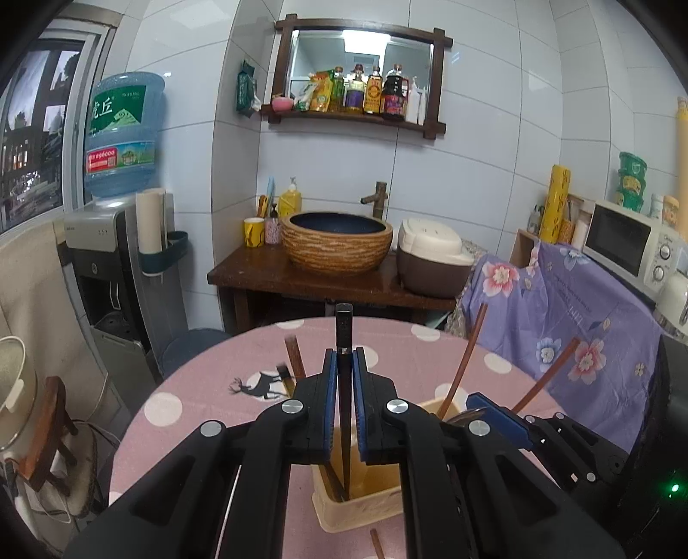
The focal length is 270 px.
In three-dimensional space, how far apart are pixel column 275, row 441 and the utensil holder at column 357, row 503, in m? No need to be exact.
0.13 metres
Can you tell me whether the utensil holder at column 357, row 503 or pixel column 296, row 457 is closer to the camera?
pixel column 296, row 457
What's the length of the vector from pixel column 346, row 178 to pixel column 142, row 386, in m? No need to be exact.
1.16 metres
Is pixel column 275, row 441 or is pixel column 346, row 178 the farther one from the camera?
pixel column 346, row 178
